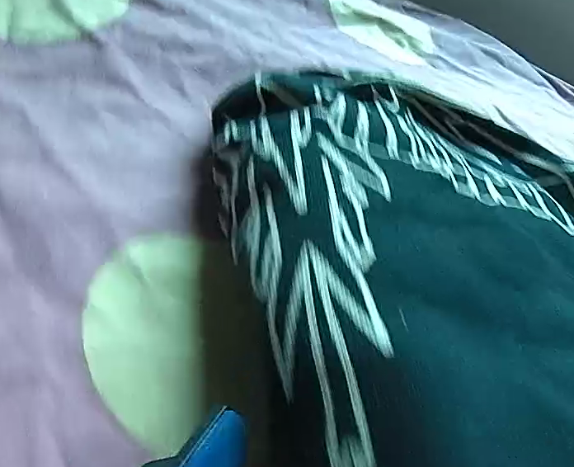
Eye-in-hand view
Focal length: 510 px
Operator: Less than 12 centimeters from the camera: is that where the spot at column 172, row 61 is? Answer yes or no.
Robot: No
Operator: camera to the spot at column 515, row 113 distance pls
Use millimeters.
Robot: 414 millimeters
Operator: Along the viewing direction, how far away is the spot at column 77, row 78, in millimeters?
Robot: 235 millimeters
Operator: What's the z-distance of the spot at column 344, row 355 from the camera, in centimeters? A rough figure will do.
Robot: 12 centimeters
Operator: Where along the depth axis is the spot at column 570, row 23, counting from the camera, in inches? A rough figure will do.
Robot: 24 inches
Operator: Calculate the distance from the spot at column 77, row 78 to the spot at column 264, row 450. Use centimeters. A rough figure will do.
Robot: 19 centimeters
